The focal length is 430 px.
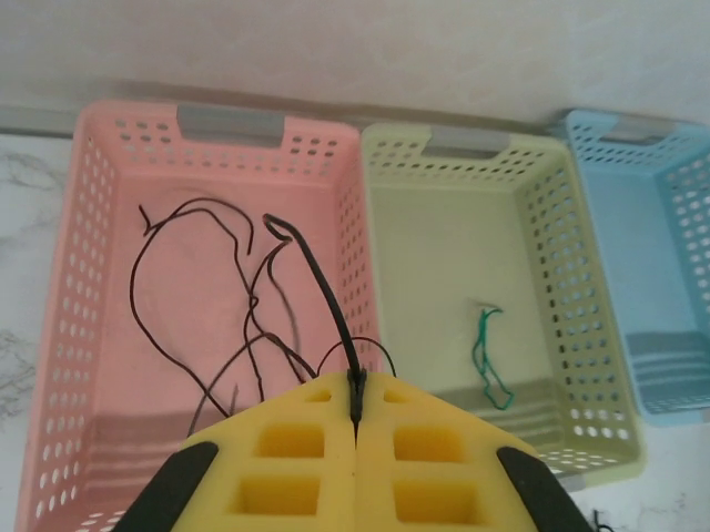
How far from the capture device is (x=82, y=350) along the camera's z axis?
11.76 inches

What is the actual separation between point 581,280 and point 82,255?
406mm

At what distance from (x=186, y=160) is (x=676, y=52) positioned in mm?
423

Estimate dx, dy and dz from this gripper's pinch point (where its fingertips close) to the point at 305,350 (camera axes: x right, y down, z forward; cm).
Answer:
(-4.2, 4.4, 27.5)

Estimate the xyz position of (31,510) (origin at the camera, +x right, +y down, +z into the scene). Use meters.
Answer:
(-0.176, 0.134, 0.234)

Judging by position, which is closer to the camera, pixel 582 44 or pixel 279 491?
pixel 279 491

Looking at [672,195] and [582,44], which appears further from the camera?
[672,195]

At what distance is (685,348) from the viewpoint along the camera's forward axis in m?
0.476

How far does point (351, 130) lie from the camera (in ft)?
1.151

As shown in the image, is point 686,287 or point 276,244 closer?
point 276,244

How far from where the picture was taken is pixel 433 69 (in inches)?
14.24

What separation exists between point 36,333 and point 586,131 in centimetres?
52.8

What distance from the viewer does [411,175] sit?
1.381 feet

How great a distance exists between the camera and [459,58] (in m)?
0.351

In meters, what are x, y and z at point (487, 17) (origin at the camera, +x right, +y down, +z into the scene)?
(0.098, -0.180, 0.311)

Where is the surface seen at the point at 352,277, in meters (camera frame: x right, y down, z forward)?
(-0.001, 0.010, 0.358)

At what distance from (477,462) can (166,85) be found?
0.393 metres

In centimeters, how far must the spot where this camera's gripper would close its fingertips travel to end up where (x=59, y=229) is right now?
26.6

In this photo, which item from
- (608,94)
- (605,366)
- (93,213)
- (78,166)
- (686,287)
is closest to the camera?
(78,166)

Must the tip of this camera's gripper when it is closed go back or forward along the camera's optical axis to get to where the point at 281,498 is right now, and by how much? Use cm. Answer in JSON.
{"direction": "back", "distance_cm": 3.4}

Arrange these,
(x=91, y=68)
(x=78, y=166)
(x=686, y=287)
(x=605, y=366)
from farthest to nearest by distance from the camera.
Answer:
(x=686, y=287) → (x=605, y=366) → (x=91, y=68) → (x=78, y=166)

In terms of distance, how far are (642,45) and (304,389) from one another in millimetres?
416

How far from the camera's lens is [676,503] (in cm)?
42.2

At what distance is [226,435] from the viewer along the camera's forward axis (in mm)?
67

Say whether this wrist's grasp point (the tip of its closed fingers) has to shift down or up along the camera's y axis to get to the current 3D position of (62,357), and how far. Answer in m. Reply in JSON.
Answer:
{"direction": "down", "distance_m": 0.029}

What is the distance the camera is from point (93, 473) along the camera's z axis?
1.011ft

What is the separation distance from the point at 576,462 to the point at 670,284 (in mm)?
277
